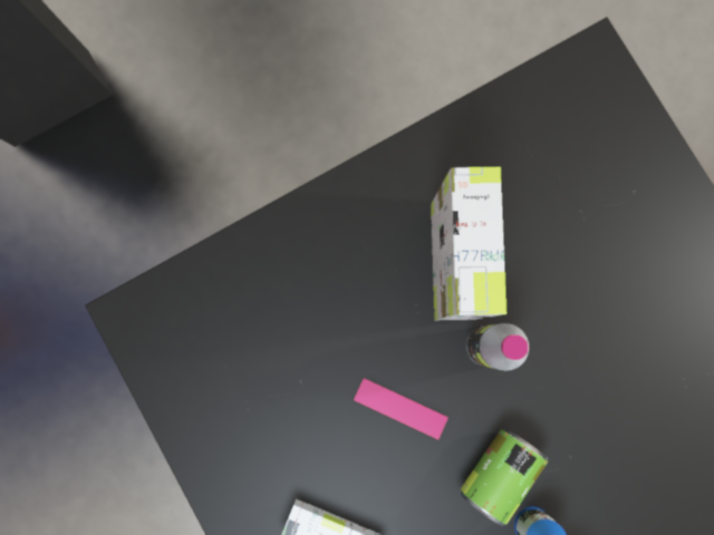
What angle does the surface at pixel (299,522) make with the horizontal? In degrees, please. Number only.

0

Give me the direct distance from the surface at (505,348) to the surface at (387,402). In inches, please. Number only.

9.4

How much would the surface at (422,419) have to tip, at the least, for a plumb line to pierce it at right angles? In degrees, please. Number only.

0

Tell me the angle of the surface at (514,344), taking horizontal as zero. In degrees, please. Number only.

0

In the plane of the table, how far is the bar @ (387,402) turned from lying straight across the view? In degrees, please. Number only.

25

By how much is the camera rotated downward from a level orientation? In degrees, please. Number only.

84

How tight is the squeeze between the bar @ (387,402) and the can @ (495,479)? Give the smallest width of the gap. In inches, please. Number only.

2.5

